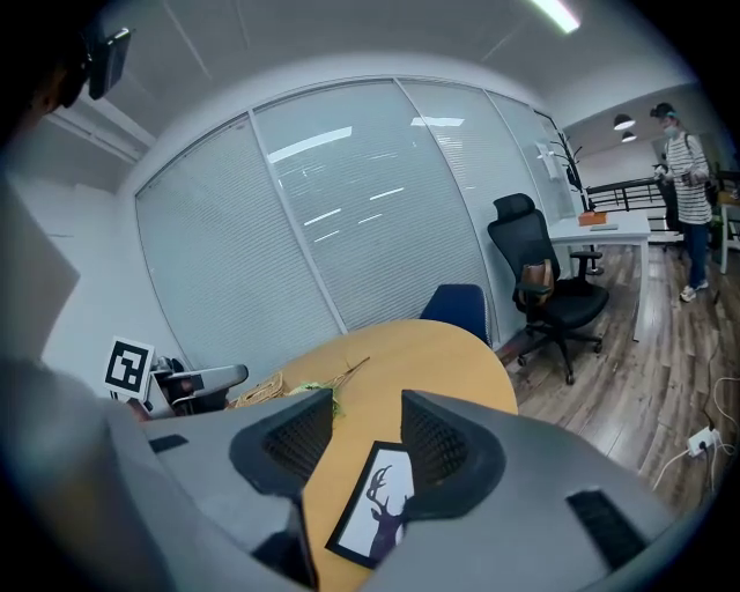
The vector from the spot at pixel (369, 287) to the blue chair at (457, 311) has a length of 48 centimeters.
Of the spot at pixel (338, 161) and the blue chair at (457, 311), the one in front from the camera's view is the blue chair at (457, 311).
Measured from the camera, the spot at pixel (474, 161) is 99 centimeters away.
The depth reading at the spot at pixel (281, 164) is 77 centimeters.
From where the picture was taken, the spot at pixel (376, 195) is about 90 centimeters away.
